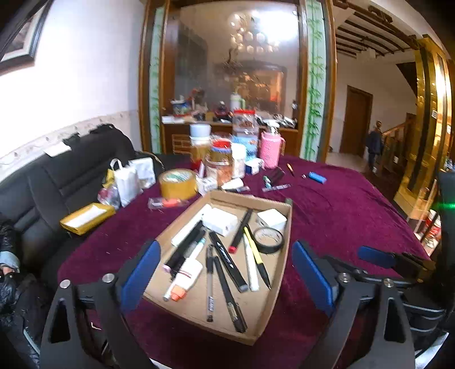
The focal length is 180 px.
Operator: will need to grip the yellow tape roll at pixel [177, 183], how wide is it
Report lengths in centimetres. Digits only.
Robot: 10.1
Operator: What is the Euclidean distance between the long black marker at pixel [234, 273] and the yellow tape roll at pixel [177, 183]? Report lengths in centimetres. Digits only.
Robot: 28.9
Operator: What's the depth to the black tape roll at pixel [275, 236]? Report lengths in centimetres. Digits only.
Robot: 32.4
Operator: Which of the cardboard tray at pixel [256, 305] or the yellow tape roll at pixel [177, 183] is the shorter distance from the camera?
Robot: cardboard tray
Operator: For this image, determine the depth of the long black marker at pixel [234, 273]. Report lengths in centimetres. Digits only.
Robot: 24.3
